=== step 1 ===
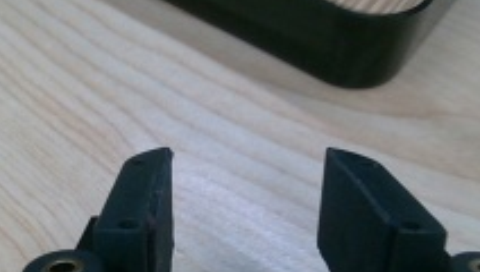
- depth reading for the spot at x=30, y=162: 145 mm
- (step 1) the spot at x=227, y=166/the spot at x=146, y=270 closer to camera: the spot at x=146, y=270
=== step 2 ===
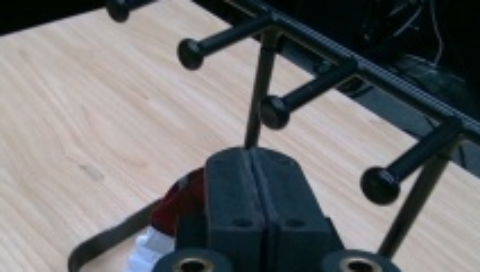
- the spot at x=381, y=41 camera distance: 1810 mm
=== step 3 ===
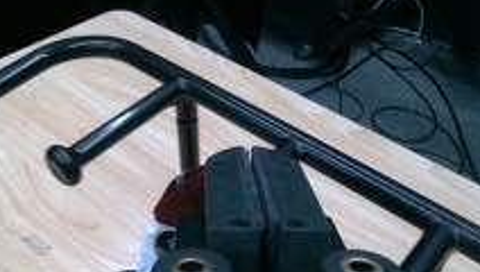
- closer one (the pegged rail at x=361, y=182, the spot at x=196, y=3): the pegged rail at x=361, y=182
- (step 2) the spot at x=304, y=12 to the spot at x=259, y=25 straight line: 1382 mm
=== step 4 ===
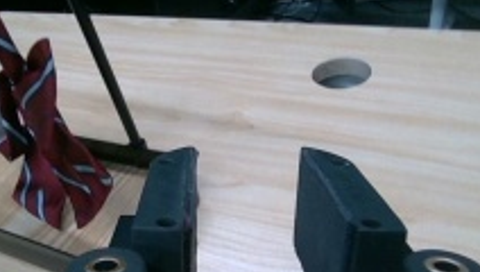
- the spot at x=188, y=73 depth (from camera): 477 mm
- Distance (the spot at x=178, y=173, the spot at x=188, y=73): 391 mm
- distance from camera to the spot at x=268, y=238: 301 mm
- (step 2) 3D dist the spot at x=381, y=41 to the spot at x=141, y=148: 1543 mm
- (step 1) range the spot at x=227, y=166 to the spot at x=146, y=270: 77 mm
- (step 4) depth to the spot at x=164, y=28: 570 mm
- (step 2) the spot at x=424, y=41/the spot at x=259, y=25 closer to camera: the spot at x=259, y=25
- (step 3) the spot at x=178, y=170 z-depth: 398 mm
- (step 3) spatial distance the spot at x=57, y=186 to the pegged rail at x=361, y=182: 302 mm
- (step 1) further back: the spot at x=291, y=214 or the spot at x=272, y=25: the spot at x=272, y=25
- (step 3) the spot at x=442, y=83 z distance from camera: 1698 mm
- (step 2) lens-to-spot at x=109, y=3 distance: 214 mm
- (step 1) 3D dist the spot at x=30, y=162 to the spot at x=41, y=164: 4 mm
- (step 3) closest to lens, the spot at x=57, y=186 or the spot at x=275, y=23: the spot at x=57, y=186
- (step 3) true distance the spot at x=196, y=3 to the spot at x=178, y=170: 1215 mm
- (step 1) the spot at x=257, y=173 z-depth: 145 mm
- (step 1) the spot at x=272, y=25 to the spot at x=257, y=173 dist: 50 mm
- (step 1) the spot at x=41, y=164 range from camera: 144 mm
